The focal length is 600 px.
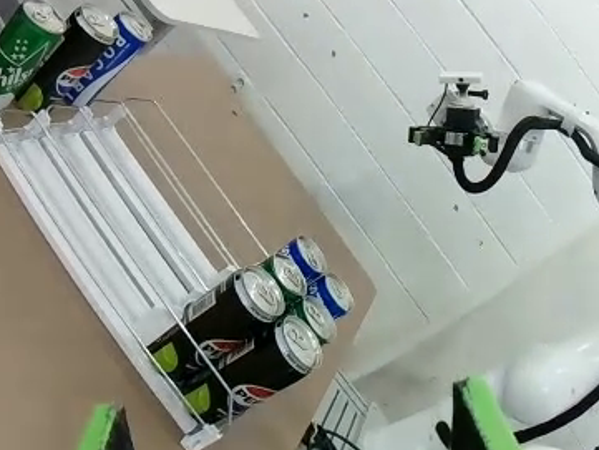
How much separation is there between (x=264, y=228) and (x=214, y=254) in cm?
17.5

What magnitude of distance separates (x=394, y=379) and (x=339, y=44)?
4.027ft

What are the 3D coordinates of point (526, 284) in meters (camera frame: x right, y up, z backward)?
(0.779, -0.206, -1.960)

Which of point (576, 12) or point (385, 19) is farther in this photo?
point (385, 19)

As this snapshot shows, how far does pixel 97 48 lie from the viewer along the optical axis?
600 millimetres

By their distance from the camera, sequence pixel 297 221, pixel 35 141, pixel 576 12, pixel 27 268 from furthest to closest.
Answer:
pixel 576 12 → pixel 297 221 → pixel 35 141 → pixel 27 268

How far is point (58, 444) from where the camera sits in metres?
0.433

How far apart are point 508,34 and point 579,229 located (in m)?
0.691

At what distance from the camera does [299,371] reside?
1.676 feet

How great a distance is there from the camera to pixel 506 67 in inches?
72.86

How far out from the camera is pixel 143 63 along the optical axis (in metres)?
0.932

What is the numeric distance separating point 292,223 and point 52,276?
0.563 metres

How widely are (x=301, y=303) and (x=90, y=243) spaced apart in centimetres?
22.4

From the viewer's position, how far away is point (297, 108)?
82.34 inches

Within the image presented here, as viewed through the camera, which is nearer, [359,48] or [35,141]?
[35,141]

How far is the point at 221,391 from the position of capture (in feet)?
1.746

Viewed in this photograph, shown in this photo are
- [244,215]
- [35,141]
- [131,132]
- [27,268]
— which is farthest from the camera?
[244,215]

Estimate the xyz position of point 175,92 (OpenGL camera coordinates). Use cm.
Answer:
(-20.7, 22.0, -96.8)

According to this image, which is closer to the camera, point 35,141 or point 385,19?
point 35,141

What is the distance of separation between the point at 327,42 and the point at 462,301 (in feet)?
3.327

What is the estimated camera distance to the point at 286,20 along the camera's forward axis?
80.45 inches

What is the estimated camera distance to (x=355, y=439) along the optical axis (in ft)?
3.500

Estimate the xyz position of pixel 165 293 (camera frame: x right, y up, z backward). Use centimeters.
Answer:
(-14.8, -7.5, -64.8)
